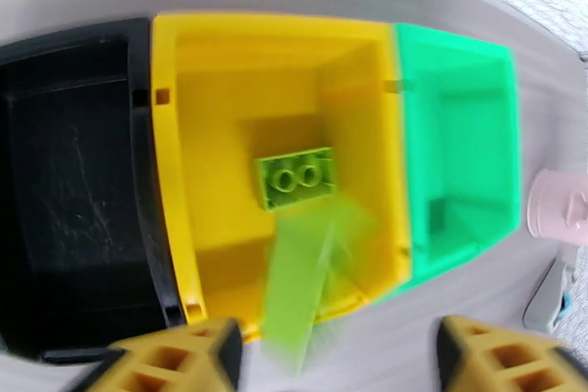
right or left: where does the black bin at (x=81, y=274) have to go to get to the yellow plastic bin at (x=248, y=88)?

right

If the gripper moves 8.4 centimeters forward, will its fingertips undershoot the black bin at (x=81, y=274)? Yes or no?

no

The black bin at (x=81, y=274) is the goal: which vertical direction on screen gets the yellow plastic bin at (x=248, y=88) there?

down

